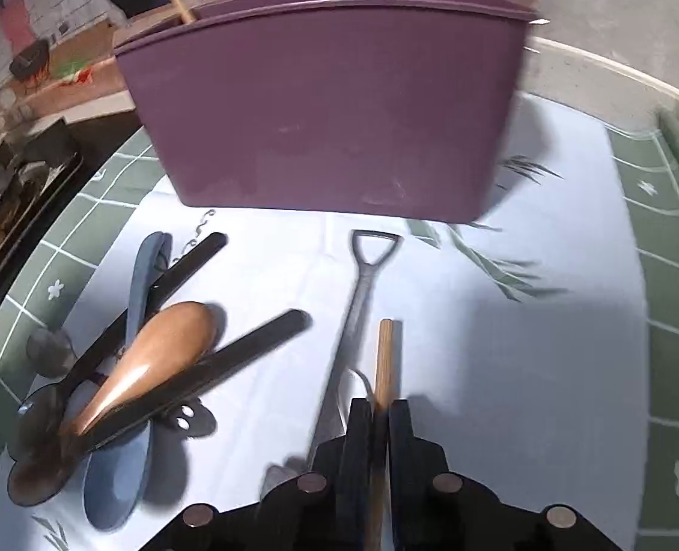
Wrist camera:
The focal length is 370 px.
What depth would a depth sensor at the camera report for the spot at pixel column 598, row 400? Report lengths in cm. Number only.
11.3
Please report the distance between the lens and the spot at pixel column 545, row 351. Report lengths in cm. Number only.
13.0
I'd like to know the distance between the spot at pixel column 376, row 301 and the spot at pixel column 494, row 257. Report lengths in cm. Number only.
5.9
The spot at pixel column 526, row 288 — depth? Report lengths in cm. Number only.
14.8
How far does the camera sit from the spot at pixel column 494, row 257? Report lengths in cm. Number only.
16.0
Depth of the spot at pixel column 597, row 419 minus depth of the spot at pixel column 334, row 494? Report lengths in cm. Number only.
3.6
What is the distance between the camera and the spot at pixel column 376, row 301? Report lengths in cm. Number only.
15.4
Next, the distance between the spot at pixel column 598, row 400 and the spot at pixel column 334, row 494. Report lengths in cm. Number only.
11.1
